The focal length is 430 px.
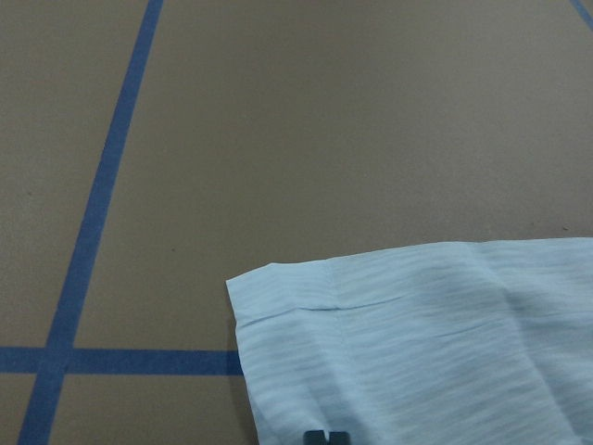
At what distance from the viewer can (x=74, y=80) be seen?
0.248 meters

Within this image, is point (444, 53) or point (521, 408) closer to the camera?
point (521, 408)

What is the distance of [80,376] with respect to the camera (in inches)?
6.35

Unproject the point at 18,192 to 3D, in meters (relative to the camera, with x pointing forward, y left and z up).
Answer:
(0.201, 0.130, 0.015)

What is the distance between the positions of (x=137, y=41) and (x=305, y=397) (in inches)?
9.46

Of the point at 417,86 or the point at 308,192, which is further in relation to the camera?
the point at 417,86

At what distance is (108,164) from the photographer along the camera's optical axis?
0.717 ft

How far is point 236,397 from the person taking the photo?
16.7 cm

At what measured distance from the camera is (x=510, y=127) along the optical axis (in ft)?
0.962

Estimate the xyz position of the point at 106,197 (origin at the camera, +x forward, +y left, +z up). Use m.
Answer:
(0.208, 0.092, 0.014)

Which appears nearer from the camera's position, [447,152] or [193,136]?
[193,136]

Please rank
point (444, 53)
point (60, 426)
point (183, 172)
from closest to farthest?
point (60, 426), point (183, 172), point (444, 53)

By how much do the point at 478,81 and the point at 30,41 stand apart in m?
0.303

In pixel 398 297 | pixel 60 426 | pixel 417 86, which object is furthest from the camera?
pixel 417 86

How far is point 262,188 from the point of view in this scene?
0.227 metres

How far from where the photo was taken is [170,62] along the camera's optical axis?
0.271m

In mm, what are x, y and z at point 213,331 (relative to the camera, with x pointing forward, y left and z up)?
(180, 35, -44)

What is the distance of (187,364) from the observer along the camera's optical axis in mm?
170

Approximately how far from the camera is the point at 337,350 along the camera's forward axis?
18.2 cm

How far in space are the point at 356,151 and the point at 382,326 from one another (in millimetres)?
108

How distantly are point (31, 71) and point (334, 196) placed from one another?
0.187 m

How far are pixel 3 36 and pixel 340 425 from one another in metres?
0.288

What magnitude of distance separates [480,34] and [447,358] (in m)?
0.289
